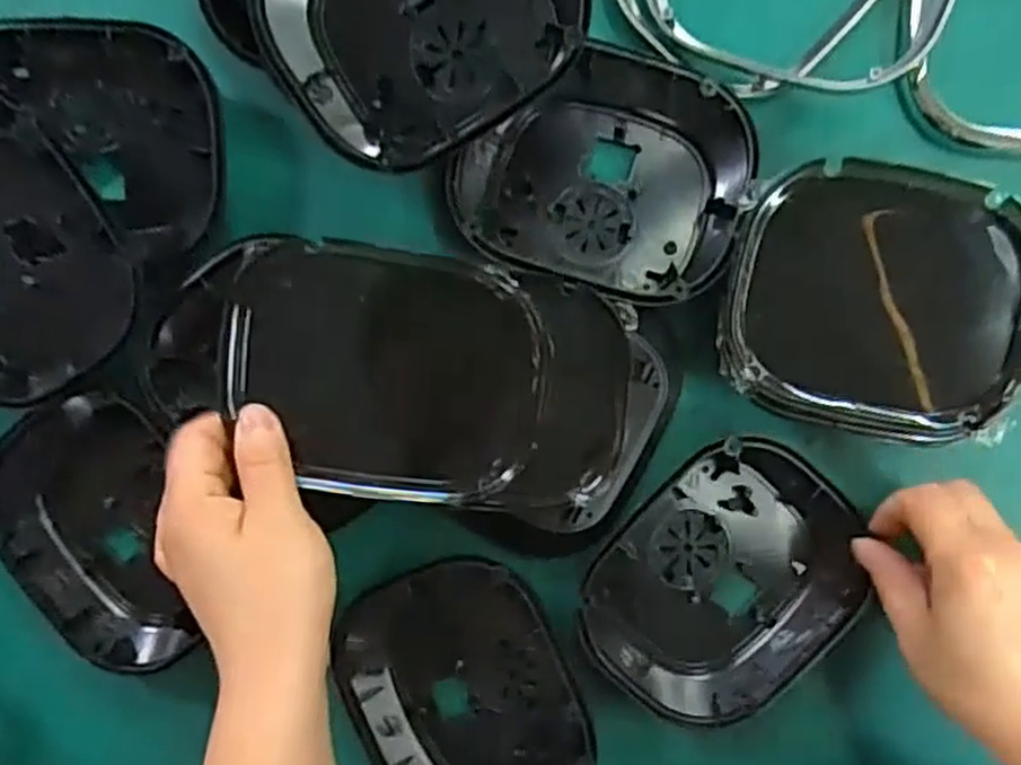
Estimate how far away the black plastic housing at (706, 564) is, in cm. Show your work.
Opposite edges: (828, 478), (621, 687)
True span: about 14.8 cm
Span in pixels = sqrt((828 - 621)^2 + (687 - 478)^2) = 294 px
Focal length: about 850 px
Depth = focal length * true span / span in pixels = 850 * 14.8 / 294 = 42.8 cm
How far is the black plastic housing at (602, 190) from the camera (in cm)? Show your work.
Opposite edges: (446, 164), (729, 257)
True span: about 14.5 cm
Span in pixels = sqrt((729 - 446)^2 + (257 - 164)^2) = 298 px
Depth = focal length * true span / span in pixels = 850 * 14.5 / 298 = 41.4 cm
